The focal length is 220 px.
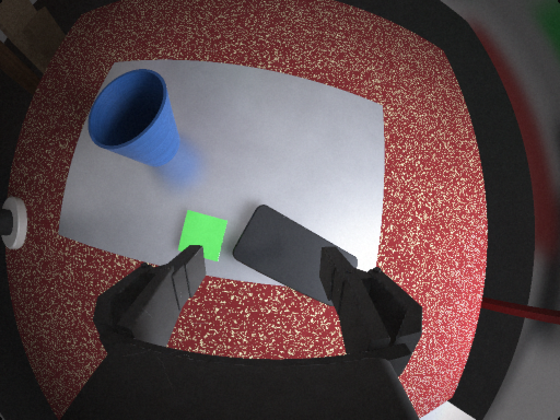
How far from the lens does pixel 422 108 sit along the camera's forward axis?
1.057ft

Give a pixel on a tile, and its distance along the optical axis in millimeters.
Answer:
(203, 233), 233 millimeters

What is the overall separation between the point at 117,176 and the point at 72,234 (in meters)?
0.111

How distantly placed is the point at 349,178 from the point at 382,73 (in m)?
0.232

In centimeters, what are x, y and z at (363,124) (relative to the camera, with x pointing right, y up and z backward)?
(12.4, 12.8, -28.8)

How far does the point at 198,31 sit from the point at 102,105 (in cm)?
23.3

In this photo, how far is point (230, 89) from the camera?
0.843ft

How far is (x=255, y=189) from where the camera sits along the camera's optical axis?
9.89 inches

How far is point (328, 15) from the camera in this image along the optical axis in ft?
1.014

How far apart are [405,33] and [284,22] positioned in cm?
33.5

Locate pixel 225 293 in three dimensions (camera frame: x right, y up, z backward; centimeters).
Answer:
(-6.3, -9.8, -23.5)

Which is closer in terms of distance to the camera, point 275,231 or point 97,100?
point 97,100

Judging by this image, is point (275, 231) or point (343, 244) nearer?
point (275, 231)

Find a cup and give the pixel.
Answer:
[132, 115]

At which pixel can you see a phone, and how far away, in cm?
(284, 252), 24.3 cm

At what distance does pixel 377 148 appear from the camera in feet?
0.947

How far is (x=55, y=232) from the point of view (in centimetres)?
19.3

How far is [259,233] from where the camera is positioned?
239 mm

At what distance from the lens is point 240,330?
233 millimetres

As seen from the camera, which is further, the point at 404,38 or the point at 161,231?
the point at 404,38
